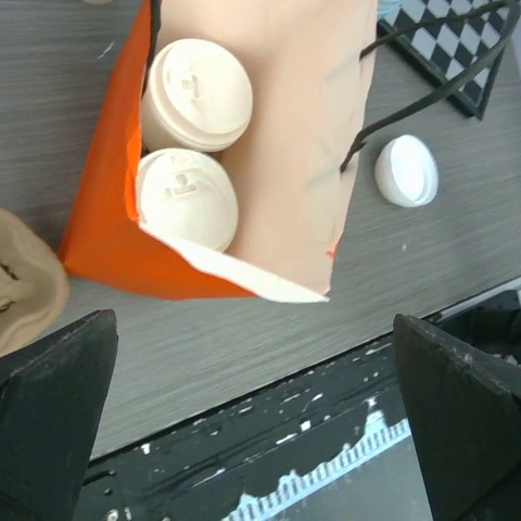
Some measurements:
The lateral offset of the takeout coffee lid at pixel [199, 87] from the gripper fingertips is 4.6 cm left.
Ignoring sideways offset, the takeout coffee lid at pixel [199, 87] is ahead of the fingertips along the gripper's pointing direction by 25.6 cm.
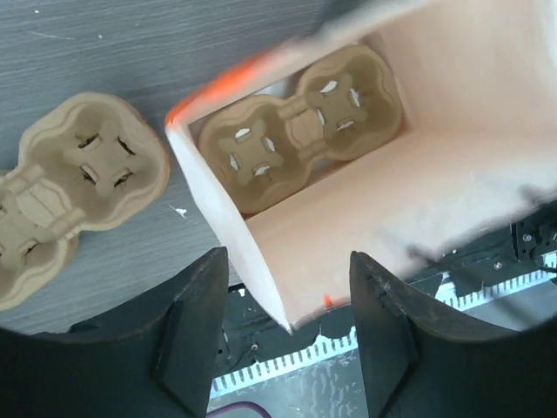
The lateral offset of the brown pulp cup carrier at pixel [5, 218] from the gripper fingertips is 26.2 cm left.
Ignoring sideways offset, the brown pulp cup carrier at pixel [5, 218] is ahead of the fingertips along the gripper's pointing direction by 13.3 cm.
